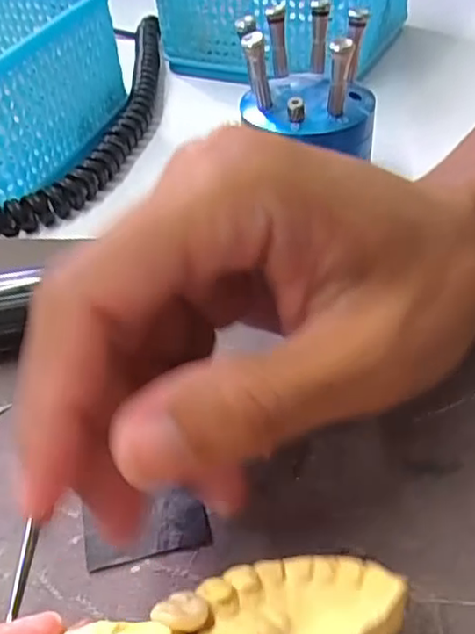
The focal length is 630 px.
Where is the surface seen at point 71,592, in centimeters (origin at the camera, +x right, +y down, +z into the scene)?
(-4.3, 7.1, 15.7)

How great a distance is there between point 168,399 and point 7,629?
0.048 m

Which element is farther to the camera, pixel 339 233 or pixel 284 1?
pixel 284 1

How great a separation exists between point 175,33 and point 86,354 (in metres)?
0.327

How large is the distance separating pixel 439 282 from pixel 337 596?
7.3 cm

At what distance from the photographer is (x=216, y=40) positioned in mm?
388

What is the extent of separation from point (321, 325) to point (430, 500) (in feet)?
0.231

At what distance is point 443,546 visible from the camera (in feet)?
0.522

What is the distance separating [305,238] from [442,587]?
0.307 ft

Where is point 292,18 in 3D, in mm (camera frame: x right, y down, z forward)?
(31, -160, 359)

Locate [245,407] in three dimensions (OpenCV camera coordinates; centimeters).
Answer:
(0.2, 1.8, 12.0)

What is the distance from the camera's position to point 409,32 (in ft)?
1.424

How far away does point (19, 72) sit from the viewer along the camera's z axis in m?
0.286

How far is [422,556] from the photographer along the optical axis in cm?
15.7

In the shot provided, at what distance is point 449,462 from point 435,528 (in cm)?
2.2

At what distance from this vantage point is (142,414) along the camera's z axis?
12.2cm

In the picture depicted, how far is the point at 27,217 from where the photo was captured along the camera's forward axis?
0.940 ft

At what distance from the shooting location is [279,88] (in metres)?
0.287

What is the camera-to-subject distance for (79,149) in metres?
0.331

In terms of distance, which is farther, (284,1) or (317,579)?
(284,1)
